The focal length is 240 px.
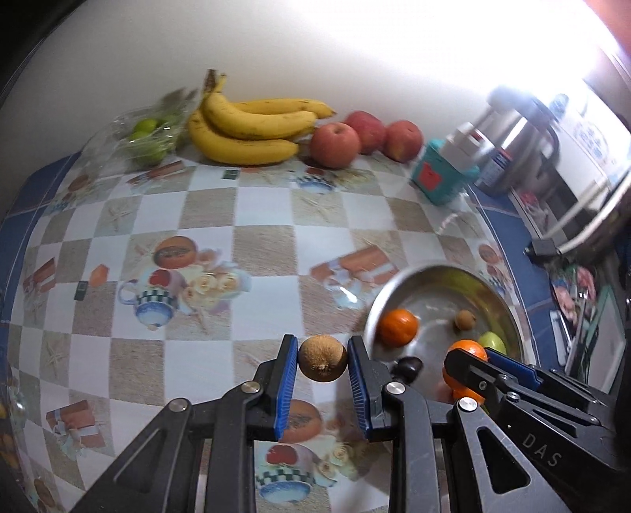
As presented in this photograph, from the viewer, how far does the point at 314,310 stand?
0.750ft

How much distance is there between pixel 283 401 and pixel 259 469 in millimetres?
144

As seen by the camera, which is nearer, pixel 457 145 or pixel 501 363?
pixel 501 363

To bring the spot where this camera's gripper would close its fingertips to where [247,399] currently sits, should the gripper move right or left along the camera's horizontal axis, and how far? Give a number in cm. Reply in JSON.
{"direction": "left", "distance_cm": 2.4}

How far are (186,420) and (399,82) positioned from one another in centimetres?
51.4

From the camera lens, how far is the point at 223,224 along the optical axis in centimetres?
24.8

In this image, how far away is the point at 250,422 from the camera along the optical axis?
66mm

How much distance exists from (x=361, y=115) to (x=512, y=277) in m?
0.375

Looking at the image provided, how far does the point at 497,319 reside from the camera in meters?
0.251

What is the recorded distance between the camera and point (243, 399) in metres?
0.073

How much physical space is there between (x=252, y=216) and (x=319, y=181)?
110mm

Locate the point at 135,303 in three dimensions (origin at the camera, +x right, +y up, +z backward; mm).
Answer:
(-183, -25, -190)

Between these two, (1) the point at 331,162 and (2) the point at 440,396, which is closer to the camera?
(2) the point at 440,396

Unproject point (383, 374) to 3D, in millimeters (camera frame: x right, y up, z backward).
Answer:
(26, -39, -91)

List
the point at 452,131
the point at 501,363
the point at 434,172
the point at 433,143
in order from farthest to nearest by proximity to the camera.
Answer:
the point at 452,131
the point at 434,172
the point at 433,143
the point at 501,363

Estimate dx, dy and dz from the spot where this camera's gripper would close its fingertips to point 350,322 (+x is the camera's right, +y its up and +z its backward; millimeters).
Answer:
(30, -8, -101)

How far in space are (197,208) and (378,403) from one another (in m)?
0.272

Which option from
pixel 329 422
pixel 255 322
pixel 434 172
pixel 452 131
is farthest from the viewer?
pixel 452 131

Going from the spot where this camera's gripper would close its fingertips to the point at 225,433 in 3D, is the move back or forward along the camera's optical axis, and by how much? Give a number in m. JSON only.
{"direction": "back", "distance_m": 0.075}

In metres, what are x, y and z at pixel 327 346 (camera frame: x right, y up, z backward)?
(0.004, -0.034, -0.118)

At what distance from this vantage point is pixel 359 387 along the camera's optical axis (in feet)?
0.281

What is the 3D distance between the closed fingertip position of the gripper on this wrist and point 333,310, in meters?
0.103

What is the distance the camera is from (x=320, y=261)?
252 mm

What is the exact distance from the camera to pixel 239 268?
231 mm

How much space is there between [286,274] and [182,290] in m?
0.105

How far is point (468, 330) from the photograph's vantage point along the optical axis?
0.784ft

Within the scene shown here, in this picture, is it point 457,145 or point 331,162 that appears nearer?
point 457,145
